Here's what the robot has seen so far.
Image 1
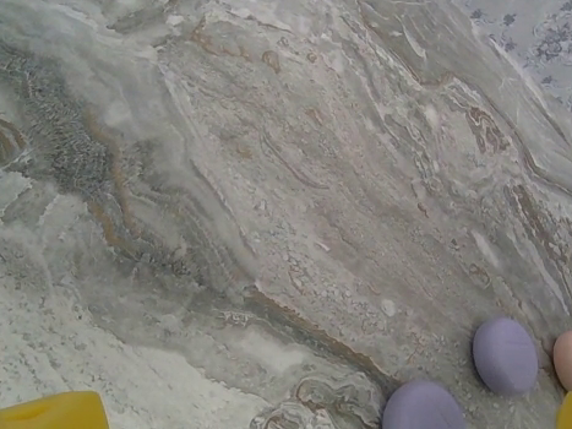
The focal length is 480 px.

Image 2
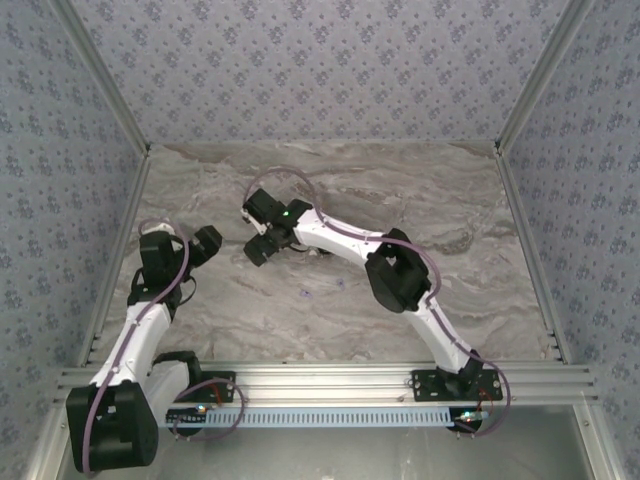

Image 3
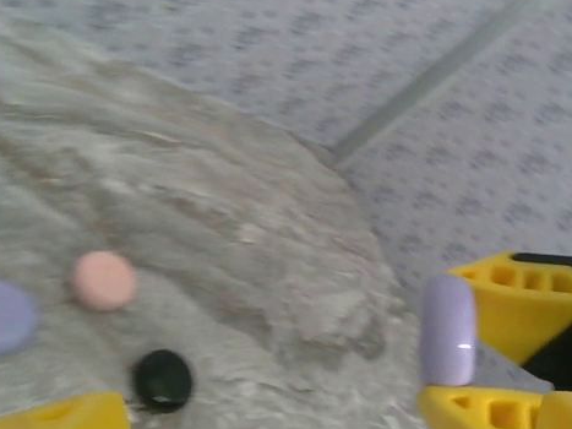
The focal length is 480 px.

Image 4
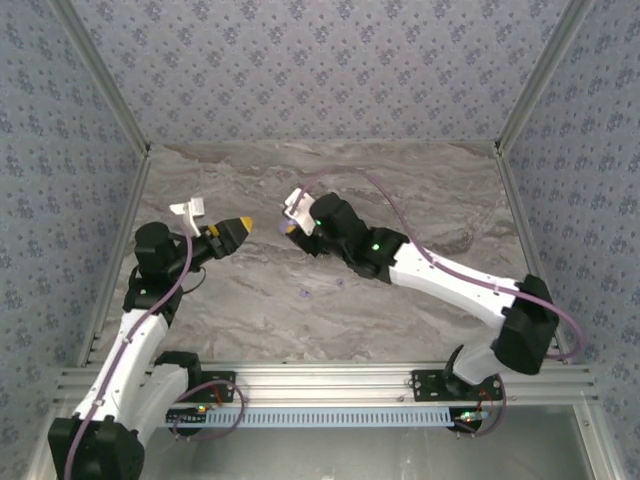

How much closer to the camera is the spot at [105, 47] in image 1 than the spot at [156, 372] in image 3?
11.7 cm

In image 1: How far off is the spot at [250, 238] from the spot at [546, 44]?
44.8 cm

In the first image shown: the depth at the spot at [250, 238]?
24.6 cm

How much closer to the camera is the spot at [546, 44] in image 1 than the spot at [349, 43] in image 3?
25.5 cm

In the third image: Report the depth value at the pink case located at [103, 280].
37.7 cm

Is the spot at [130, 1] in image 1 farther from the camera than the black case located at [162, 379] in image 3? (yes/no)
No

